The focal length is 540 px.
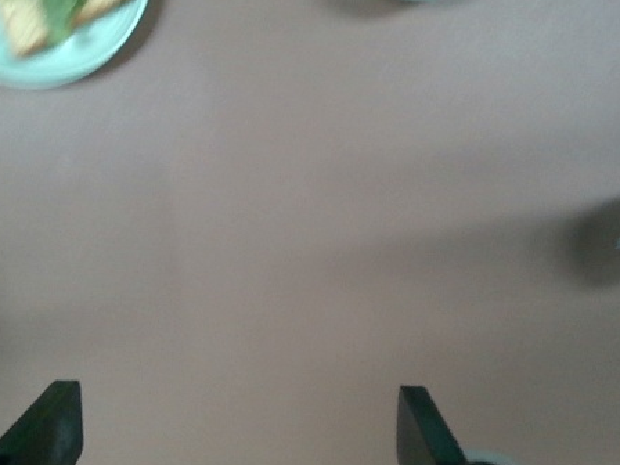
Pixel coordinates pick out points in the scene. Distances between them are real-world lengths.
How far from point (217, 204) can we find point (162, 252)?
69mm

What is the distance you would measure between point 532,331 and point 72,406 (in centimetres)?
47.7

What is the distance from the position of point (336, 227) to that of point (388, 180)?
6.3cm

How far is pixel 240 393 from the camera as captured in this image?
521mm

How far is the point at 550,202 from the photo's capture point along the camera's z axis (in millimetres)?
506

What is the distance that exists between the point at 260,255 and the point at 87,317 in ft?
0.571

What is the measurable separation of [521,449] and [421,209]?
26.7cm

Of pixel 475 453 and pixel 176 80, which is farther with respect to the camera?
pixel 475 453

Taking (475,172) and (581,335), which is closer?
(475,172)

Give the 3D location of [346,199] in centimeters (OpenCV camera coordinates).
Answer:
(3.3, -3.0, 49.0)

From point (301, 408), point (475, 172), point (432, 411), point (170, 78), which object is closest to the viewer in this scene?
point (432, 411)

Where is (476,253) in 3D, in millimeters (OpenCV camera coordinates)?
(154, 19, 510)

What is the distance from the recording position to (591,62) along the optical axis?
48.1 cm

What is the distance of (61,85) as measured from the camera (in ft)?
1.474

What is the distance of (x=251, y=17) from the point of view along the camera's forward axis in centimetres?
45.1

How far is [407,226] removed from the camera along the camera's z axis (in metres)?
0.499

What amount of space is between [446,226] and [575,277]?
0.442 ft

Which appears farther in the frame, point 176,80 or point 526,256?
point 526,256

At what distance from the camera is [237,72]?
460mm

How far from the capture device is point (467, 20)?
0.465m

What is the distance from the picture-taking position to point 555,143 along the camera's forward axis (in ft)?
1.621

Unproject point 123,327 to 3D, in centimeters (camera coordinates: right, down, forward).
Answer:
(-17.6, 8.9, 49.9)

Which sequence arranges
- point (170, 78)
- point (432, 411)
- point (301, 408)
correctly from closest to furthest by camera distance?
point (432, 411) < point (170, 78) < point (301, 408)
